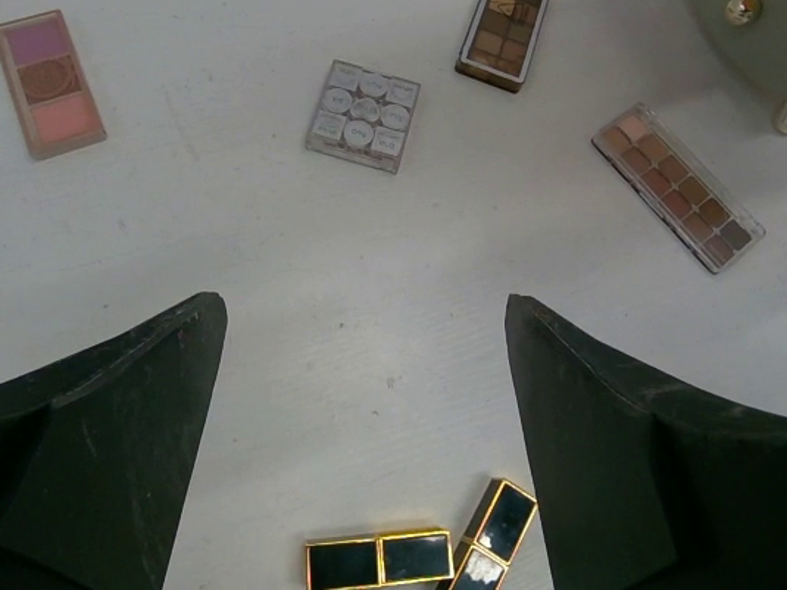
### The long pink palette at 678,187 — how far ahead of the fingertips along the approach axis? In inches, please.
8.4 inches

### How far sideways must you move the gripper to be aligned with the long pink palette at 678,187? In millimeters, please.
Right: 217 millimeters

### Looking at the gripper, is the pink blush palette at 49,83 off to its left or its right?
Left

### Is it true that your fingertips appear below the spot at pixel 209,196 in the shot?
Yes

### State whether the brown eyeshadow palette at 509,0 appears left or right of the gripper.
Right

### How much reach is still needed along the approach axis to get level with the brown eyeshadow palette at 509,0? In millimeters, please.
356 millimeters

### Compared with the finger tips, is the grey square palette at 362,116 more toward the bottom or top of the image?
Top

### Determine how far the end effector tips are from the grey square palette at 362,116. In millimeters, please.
265 millimeters

